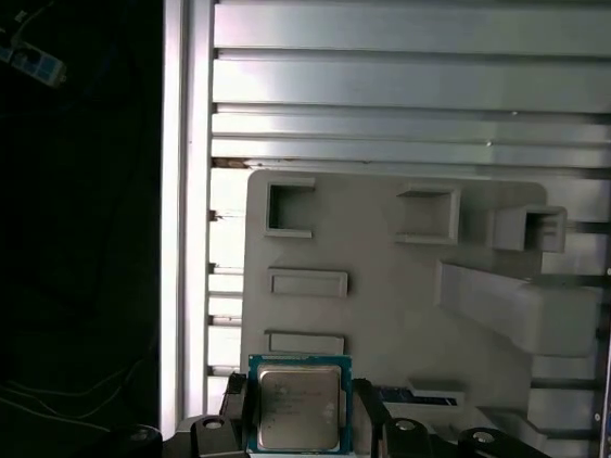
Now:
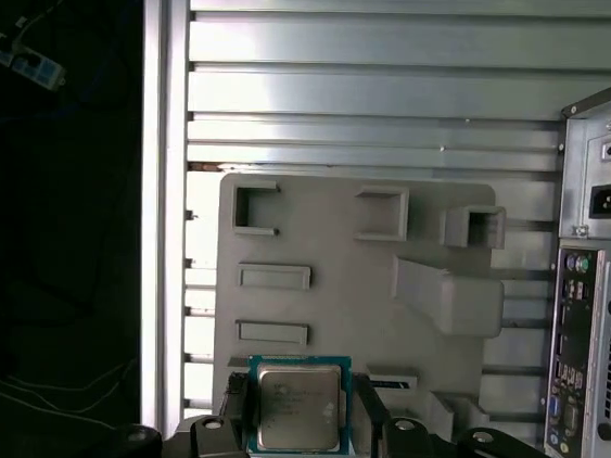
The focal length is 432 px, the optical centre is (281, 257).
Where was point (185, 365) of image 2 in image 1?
[208, 378]
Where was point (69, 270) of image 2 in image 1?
[71, 272]
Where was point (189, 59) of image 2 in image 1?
[213, 45]
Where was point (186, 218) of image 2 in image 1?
[209, 219]
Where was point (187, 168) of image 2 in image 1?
[211, 165]
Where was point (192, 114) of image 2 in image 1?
[216, 106]
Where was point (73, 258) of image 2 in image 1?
[74, 260]
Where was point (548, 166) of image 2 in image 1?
[604, 162]
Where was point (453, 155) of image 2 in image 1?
[499, 151]
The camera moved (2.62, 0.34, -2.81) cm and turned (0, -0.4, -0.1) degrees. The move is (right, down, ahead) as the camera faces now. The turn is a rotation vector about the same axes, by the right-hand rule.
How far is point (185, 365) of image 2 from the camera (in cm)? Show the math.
Same point in image 1: (208, 378)
Lens distortion: small
With the camera's turn undone = (208, 378) rotated by (0, 0.4, 0.1) degrees = (211, 378)
Parallax in x = 211 - 185 = 26 px
Pixels from centre = 211 - 281 = -70 px
Depth = (focal length * move right - pixels from centre * move ahead) / parallax = (432 * 2.62 - (-70) * (-2.81)) / 26 = (1131.84 - 196.7) / 26 = 935.14 / 26 = 36.0 cm
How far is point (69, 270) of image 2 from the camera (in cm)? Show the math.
Same point in image 1: (71, 272)
Lens distortion: small
With the camera's turn undone = (71, 272) rotated by (0, 0.4, 0.1) degrees = (75, 272)
Parallax in x = 75 - 69 = 6 px, too small to triangulate
Estimated depth ~ 120.8 cm
